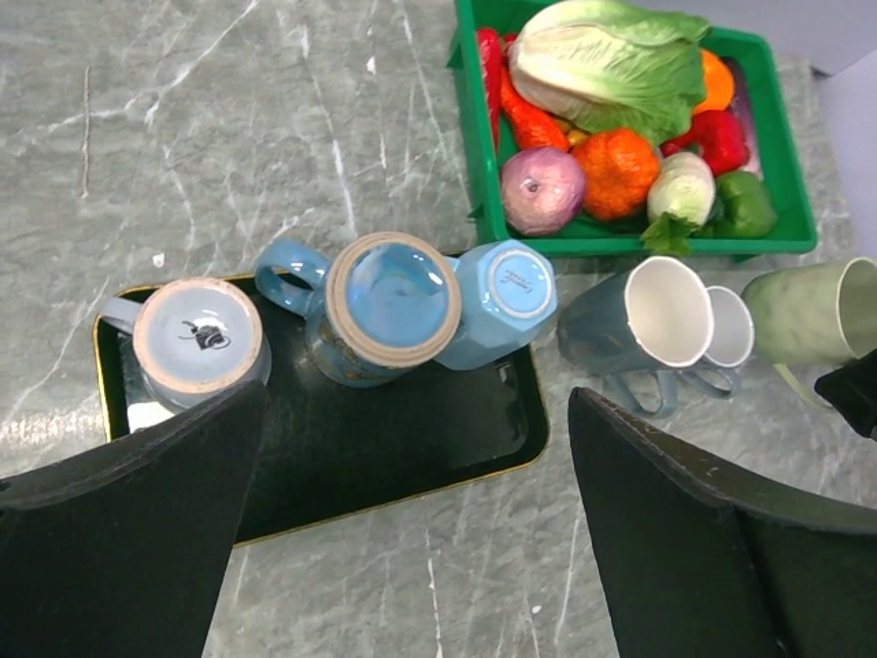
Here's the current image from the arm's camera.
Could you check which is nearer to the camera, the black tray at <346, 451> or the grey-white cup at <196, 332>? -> the grey-white cup
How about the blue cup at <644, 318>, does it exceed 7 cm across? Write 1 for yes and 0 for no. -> 1
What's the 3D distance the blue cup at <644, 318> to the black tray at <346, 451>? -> 24.7 cm
